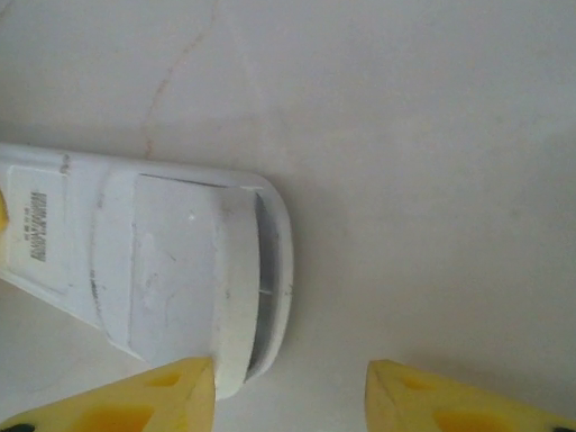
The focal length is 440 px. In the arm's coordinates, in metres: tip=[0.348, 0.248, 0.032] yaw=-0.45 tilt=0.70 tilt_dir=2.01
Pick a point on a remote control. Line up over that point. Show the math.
Remote control: pixel (153, 268)
Where the gripper would land: (331, 354)
Gap right in the picture: about -0.041 m
Gap up in the picture: about 0.020 m
Picture right, in the arm's axes = (cos(yaw), sin(yaw)) = (cos(-0.45), sin(-0.45)) = (0.900, -0.435)
Picture up, in the arm's axes = (-sin(yaw), cos(yaw)) = (0.435, 0.900)
Move = gap right * picture right + gap up * picture up = -0.041 * (0.900, -0.435) + 0.020 * (0.435, 0.900) = (-0.028, 0.036) m
Target = tip + move = (0.348, 0.248) + (-0.028, 0.036) = (0.320, 0.284) m
Distance to move = sqrt((-0.028)^2 + 0.036^2) = 0.046 m
Already lined up (within 0.02 m)? 0.046 >= 0.02, so no
